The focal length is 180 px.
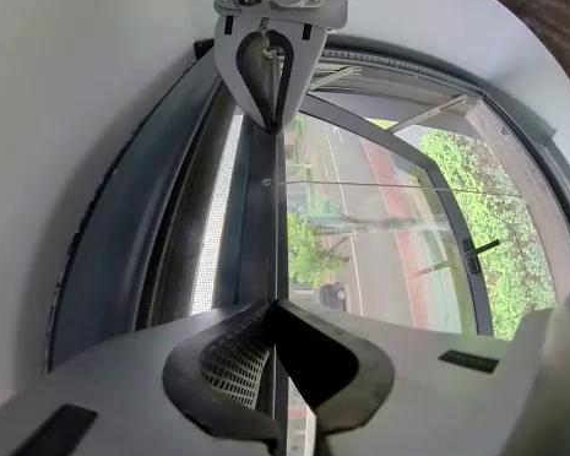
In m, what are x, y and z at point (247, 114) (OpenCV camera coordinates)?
(-0.035, -0.108, 0.154)

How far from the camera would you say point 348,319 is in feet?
0.263

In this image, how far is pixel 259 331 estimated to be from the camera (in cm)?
9.3

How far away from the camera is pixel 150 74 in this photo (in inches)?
6.39

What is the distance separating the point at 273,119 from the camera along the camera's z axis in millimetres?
159

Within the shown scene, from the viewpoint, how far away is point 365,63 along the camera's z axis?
1.094ft

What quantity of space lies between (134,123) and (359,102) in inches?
22.76

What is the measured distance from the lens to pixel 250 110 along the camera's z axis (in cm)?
15.0

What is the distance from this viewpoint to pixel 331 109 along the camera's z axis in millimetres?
445

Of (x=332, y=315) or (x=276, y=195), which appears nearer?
(x=332, y=315)

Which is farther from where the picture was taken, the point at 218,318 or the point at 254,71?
the point at 254,71

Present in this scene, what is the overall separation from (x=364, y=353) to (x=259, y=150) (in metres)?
0.153

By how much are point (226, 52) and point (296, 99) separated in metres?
0.074

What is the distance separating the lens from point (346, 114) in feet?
1.502

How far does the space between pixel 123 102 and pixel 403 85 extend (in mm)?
631

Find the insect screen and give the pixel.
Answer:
[205, 261]

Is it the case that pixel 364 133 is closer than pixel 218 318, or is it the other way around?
pixel 218 318

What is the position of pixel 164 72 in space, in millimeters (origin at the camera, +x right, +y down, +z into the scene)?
(-180, -235, 192)
